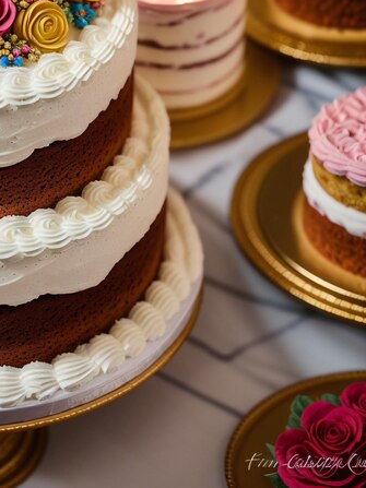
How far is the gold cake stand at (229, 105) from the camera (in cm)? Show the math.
Edges: (173, 150), (276, 58)
Real span: about 28.5 cm
Span in pixels = sqrt((276 - 173)^2 + (150 - 58)^2) = 138 px
Focal length: about 1220 px
Distance from the camera = focal length * real span / span in pixels = 1220 * 28.5 / 138 = 252.0 cm
